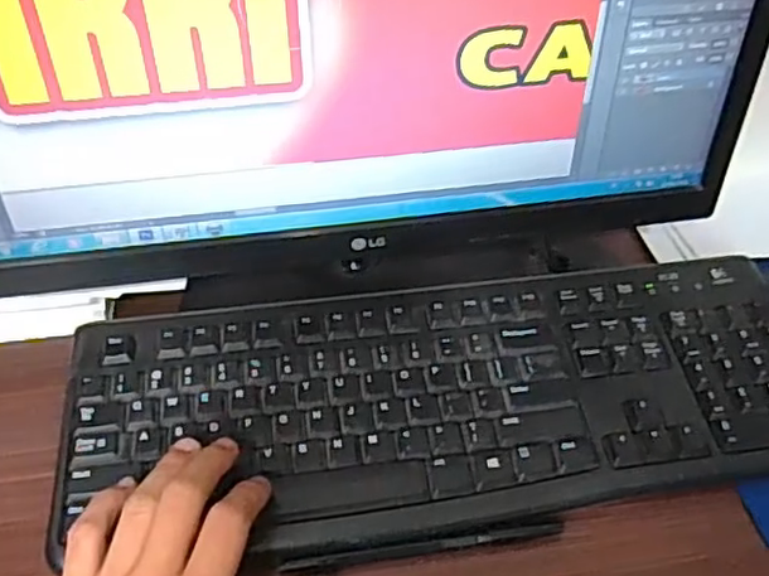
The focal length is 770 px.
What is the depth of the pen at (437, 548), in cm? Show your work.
Opposite edges: (278, 569), (563, 524)
Physical span parallel to the image plane ≈ 14.9 cm
Apparent span = √((563 - 278)² + (569 - 524)²) = 289 px
Depth = focal length × physical span / apparent span = 770 × 14.9 / 289 = 39.7 cm
